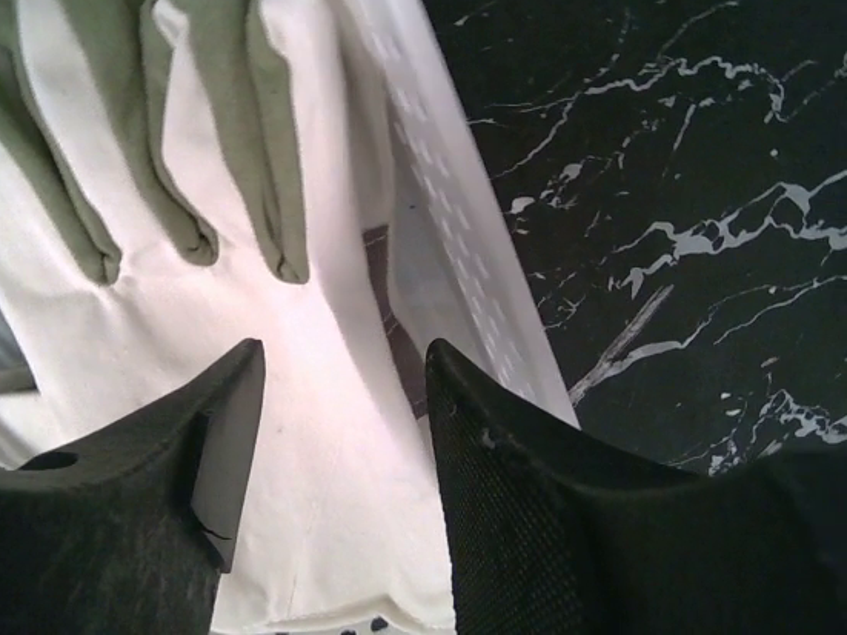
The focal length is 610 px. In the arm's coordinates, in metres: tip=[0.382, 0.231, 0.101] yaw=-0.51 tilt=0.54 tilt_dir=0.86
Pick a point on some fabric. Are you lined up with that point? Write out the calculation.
Fabric: pixel (111, 172)
Going straight down, the gripper lands at: (333, 292)
Gap right in the image ≈ -0.063 m
Gap up in the image ≈ 0.037 m
Image right, in the arm's axes = (cos(yaw), sin(yaw)) = (cos(-0.51), sin(-0.51)) = (0.873, -0.488)
Image up, in the arm's axes = (-sin(yaw), cos(yaw)) = (0.488, 0.873)
Move = gap right * image right + gap up * image up = -0.063 * (0.873, -0.488) + 0.037 * (0.488, 0.873) = (-0.037, 0.063) m
New position = tip + move = (0.382, 0.231) + (-0.037, 0.063) = (0.345, 0.294) m
Distance to move = sqrt((-0.037)^2 + 0.063^2) = 0.073 m
Lined up (within 0.02 m)? 0.073 >= 0.02, so no
